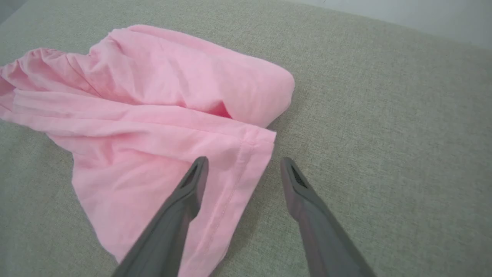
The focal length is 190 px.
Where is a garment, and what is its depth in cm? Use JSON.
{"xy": [153, 115], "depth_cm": 14.8}
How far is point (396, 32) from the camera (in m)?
0.220
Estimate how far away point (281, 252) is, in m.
0.141
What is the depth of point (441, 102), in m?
0.172
